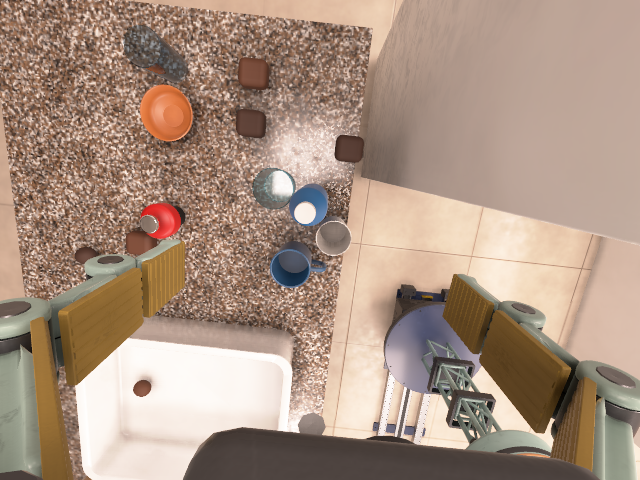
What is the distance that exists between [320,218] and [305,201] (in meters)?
0.053

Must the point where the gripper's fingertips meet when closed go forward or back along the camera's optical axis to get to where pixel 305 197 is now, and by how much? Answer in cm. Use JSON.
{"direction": "forward", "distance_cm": 31.8}

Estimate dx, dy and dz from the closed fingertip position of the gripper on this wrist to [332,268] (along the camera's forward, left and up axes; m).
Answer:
(0.558, -0.032, -0.045)

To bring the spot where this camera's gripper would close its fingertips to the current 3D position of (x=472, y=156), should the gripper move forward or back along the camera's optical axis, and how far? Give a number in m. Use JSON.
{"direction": "forward", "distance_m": 0.162}

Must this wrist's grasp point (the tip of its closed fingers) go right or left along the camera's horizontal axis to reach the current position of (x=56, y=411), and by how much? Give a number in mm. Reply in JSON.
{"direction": "left", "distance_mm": 60}

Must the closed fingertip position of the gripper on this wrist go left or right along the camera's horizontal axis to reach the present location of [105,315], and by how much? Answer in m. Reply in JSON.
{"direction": "left", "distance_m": 0.089}

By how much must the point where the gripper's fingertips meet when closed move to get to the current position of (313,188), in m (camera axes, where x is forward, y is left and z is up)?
(0.349, 0.011, 0.120)

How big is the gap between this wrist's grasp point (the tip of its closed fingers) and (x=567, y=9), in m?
0.284

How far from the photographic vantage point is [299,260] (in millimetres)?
752

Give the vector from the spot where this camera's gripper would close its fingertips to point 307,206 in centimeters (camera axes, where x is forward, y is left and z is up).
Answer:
(27.3, 1.9, 7.9)

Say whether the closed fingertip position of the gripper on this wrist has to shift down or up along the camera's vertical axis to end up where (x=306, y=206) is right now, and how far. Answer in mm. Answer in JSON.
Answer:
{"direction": "up", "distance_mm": 79}

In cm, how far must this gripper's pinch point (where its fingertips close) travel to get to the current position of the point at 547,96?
23.9

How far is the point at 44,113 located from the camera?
2.278 ft

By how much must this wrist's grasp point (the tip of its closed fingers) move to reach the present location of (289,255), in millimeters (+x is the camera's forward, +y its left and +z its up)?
(546, 74, -12)

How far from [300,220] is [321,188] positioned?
188 millimetres

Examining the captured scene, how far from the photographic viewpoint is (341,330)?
1.758 meters

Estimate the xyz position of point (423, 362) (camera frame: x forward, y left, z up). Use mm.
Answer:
(1465, -500, -591)

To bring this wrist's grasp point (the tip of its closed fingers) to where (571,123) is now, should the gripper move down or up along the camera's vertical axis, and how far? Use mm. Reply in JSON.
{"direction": "up", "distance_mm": 111}

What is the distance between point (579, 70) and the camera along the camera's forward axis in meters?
0.217

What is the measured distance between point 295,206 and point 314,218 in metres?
0.039
